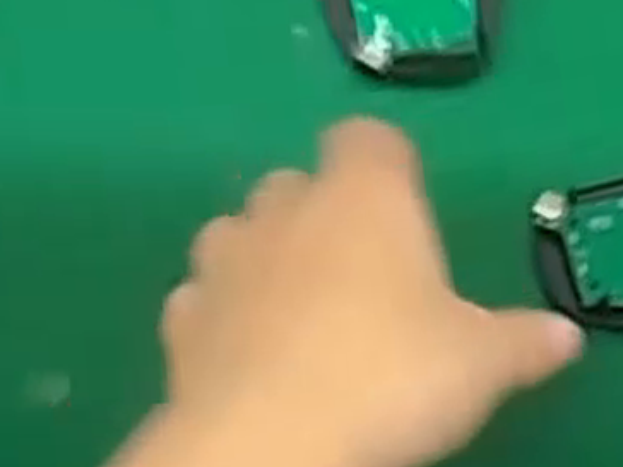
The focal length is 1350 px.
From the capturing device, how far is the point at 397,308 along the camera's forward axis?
284 millimetres

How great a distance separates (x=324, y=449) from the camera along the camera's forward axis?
246 millimetres

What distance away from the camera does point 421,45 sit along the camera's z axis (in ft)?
1.47

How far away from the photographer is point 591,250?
0.40 m

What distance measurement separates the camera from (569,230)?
0.40 meters

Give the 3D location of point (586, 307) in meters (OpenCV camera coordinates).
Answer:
(0.079, 0.021, 0.383)

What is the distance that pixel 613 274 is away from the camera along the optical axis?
1.276ft

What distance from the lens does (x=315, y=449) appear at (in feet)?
0.80

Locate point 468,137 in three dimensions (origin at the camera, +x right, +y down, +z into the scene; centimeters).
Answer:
(9.8, -6.0, 85.2)

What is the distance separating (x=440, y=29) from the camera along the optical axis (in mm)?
454

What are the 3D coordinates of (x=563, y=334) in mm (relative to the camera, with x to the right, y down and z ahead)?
(63, 25, 335)

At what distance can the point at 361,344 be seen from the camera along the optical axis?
0.27 meters
